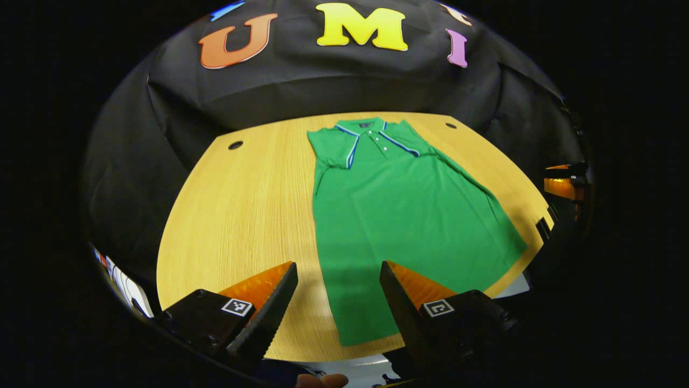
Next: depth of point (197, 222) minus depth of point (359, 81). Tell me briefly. Just about -25.9 cm.
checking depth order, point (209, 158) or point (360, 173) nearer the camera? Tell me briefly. Point (360, 173) is closer to the camera.
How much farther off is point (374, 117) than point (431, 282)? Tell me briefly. By about 45.3 cm.
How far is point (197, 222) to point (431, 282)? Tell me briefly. I get 38.3 cm.
